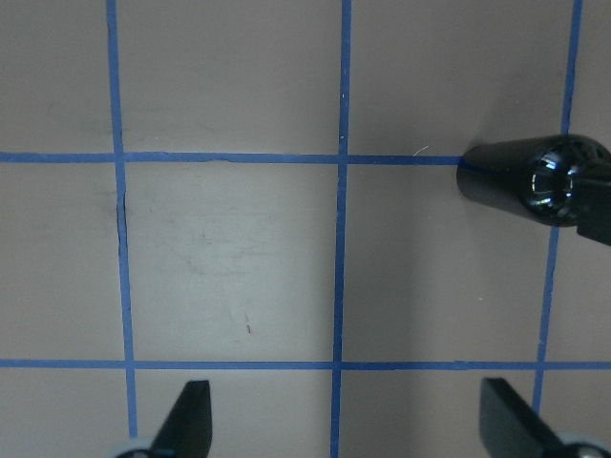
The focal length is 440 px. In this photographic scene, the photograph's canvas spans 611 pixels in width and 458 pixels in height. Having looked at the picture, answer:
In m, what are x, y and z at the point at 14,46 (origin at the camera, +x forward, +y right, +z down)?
(0.457, -0.307, -0.190)

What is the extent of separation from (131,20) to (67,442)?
1.611 ft

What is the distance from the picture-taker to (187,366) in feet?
1.696

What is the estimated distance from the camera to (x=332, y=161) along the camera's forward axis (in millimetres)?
483

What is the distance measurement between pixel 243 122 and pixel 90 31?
182mm

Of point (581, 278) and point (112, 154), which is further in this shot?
point (581, 278)

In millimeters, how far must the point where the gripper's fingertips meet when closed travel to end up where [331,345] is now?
365

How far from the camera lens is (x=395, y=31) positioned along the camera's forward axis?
0.462 metres

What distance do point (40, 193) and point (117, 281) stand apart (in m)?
0.126

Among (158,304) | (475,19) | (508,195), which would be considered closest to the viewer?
(508,195)

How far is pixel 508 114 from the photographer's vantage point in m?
0.479

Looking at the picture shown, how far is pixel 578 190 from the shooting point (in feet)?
1.029

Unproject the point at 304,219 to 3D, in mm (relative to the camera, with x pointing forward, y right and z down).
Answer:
(492, -6, -9)

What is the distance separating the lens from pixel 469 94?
47.5 centimetres

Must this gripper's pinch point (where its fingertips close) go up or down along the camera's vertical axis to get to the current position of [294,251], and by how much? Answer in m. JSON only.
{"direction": "up", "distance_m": 0.032}

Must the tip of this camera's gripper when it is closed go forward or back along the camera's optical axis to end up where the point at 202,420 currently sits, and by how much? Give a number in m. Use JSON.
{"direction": "back", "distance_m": 0.025}

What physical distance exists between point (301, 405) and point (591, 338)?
353 millimetres

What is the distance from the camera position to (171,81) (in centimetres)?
46.6

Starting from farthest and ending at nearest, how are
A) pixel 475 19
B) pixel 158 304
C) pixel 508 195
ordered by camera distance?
pixel 158 304, pixel 475 19, pixel 508 195

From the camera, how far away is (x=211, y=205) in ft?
1.600

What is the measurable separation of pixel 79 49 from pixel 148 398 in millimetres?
397

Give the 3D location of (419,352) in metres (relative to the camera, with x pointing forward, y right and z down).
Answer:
(0.519, 0.129, 0.147)

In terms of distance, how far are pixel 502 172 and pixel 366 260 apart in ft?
0.596

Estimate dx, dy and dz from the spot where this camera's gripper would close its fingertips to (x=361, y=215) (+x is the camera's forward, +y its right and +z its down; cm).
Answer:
(33.2, 4.6, -7.3)

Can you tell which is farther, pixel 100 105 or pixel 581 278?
pixel 581 278

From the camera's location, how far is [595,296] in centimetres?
51.2
